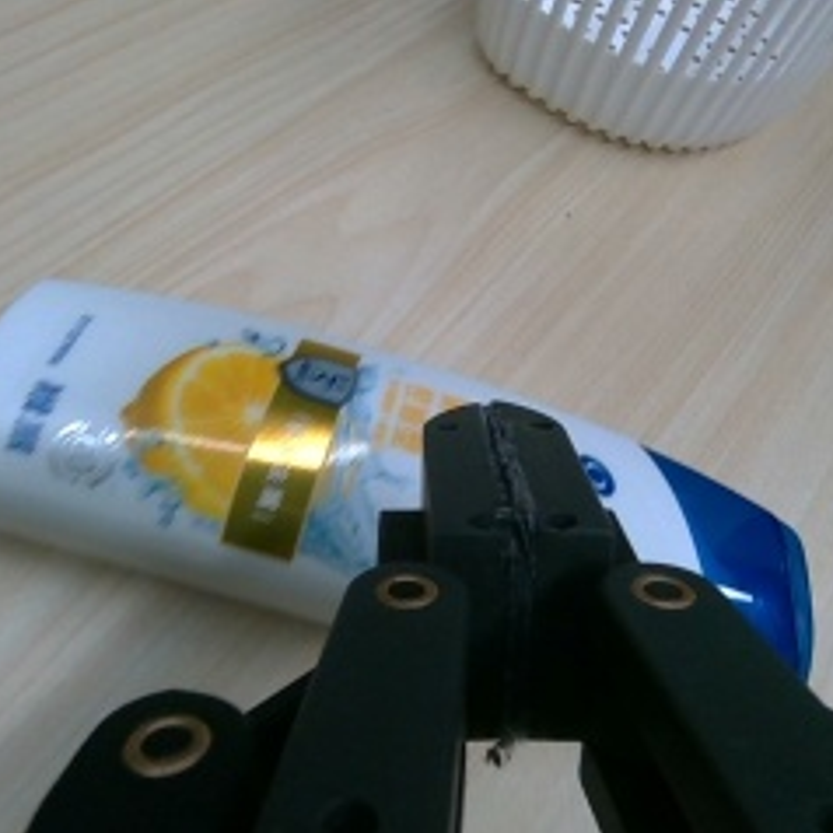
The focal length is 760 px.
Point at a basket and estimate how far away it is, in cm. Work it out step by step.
Location: (677, 64)
Edge pixels: (498, 73), (820, 73)
Size in pixels = 820 − 498 = 322 px
True size ≈ 10.2 cm
Depth = focal length × true size ÷ size in pixels = 760 × 10.2 ÷ 322 = 24.1 cm
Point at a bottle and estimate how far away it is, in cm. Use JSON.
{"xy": [187, 453], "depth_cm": 13.6}
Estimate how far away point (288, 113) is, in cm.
23.2
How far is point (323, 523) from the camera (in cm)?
13.6
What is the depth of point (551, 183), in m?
0.237
